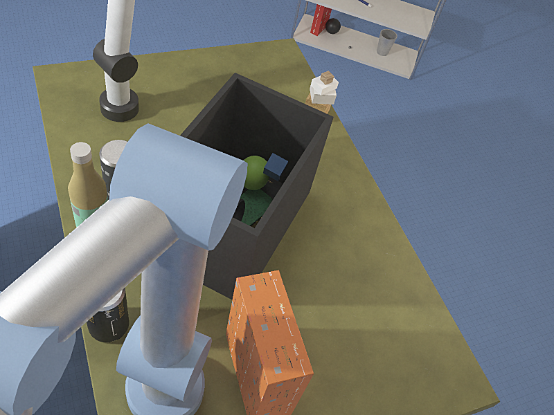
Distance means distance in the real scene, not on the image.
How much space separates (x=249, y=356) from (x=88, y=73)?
80.9 cm

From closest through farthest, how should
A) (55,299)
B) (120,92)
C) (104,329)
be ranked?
1. (55,299)
2. (104,329)
3. (120,92)

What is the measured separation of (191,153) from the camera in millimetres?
520

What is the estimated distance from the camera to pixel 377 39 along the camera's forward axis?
256.0 centimetres

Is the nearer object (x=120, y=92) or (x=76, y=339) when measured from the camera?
(x=120, y=92)

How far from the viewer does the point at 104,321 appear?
34.60 inches

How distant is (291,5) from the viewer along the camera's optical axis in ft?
8.658

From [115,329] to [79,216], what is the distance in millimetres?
203

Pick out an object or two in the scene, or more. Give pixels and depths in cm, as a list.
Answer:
- cube (327, 77): 124.2 cm
- box (266, 346): 77.5 cm
- block (275, 167): 107.1 cm
- bottle (85, 184): 92.1 cm

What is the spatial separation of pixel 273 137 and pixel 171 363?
51.6cm

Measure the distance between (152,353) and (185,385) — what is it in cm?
6.6

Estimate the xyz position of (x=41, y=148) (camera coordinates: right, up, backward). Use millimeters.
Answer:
(-789, 198, -1932)

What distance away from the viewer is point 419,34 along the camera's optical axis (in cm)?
228.2

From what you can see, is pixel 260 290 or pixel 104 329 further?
pixel 104 329

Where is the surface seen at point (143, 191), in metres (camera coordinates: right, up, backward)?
(-0.119, 0.014, -0.512)

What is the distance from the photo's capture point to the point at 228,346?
97.4 cm

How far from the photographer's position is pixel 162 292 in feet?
2.055

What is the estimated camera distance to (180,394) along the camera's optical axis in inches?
30.02
